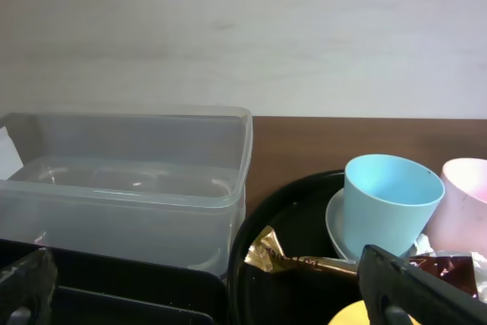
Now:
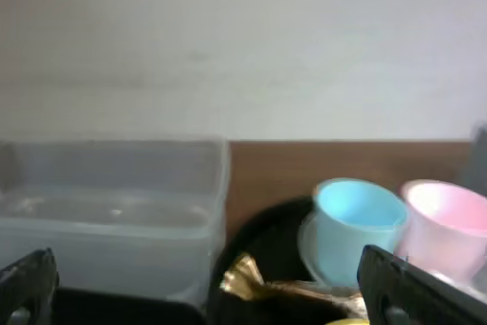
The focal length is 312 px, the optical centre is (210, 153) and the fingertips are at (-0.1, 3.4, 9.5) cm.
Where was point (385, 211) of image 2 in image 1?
[418, 186]
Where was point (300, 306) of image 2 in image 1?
[323, 278]
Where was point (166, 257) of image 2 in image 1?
[187, 226]
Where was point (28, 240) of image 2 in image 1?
[52, 206]
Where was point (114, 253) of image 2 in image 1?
[136, 220]
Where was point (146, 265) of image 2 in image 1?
[168, 233]
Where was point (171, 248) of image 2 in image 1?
[193, 217]
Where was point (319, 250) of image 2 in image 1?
[345, 226]
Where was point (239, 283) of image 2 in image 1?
[260, 255]
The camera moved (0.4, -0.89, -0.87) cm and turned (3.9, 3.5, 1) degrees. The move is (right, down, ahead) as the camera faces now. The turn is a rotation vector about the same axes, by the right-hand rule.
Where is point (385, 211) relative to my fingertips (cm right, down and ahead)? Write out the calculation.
Match in image 1: (418, 186)
Lens distortion: small
Corrected for the turn = (418, 186) rotated by (-3.9, -3.5, -1) degrees = (394, 203)
Disparity in x = 394 - 385 = 9 px, too small to triangulate
Depth ~ 28.4 cm
Right of the camera = (x - centre x) * depth / focal length = (385 - 210) * 28.4 / 312 = 15.9 cm
Down from the camera = (y - centre y) * depth / focal length = (211 - 153) * 28.4 / 312 = 5.3 cm
From the fingertips = (right, down, depth) - fingertips = (15.9, 5.3, 28.4) - (-0.1, 3.4, 9.5) = (16.0, 1.9, 18.9) cm
Is that point where the fingertips would close? no
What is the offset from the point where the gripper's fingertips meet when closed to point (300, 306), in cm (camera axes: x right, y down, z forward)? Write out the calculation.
Match in image 1: (323, 278)
Lens distortion: small
Corrected for the turn = (323, 278) rotated by (-3.9, -3.5, -1) degrees = (307, 299)
Disparity in x = 307 - 300 = 7 px, too small to triangulate
Depth ~ 28.8 cm
Right of the camera = (x - centre x) * depth / focal length = (300 - 210) * 28.8 / 312 = 8.3 cm
Down from the camera = (y - centre y) * depth / focal length = (306 - 153) * 28.8 / 312 = 14.1 cm
From the fingertips = (right, down, depth) - fingertips = (8.3, 14.1, 28.8) - (-0.1, 3.4, 9.5) = (8.4, 10.7, 19.3) cm
Is that point where the fingertips would close? no
